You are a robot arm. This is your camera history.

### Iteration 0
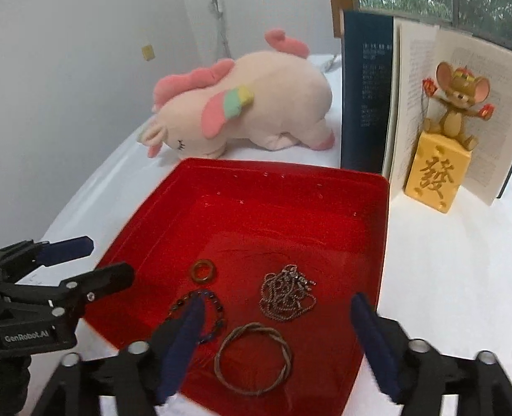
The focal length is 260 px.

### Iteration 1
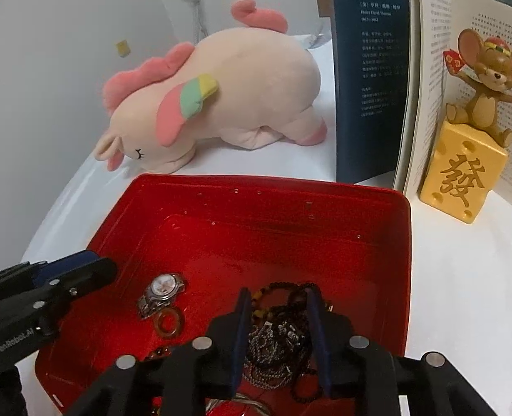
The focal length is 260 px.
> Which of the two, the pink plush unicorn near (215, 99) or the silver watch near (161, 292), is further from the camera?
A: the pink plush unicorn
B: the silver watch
A
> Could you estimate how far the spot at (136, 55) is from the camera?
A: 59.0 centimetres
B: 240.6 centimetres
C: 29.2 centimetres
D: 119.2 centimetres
D
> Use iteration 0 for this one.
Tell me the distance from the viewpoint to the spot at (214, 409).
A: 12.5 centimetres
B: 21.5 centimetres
A
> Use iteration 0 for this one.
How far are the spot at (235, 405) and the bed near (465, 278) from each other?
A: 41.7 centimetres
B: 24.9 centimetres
B
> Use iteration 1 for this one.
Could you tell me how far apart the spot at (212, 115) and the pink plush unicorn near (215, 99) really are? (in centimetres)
2.1 centimetres.
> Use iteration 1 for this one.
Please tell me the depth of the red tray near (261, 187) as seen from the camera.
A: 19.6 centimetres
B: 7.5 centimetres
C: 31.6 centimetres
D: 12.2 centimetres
A
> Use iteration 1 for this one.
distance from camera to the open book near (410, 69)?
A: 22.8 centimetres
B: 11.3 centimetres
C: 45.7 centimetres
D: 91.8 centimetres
B
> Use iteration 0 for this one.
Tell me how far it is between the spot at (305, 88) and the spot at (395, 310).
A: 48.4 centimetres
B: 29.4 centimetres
B
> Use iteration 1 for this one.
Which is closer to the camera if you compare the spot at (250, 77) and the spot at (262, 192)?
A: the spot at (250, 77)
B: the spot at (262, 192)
B
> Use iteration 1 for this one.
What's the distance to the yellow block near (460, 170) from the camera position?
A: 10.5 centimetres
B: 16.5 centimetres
B
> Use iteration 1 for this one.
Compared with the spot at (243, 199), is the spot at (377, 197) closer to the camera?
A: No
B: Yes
B
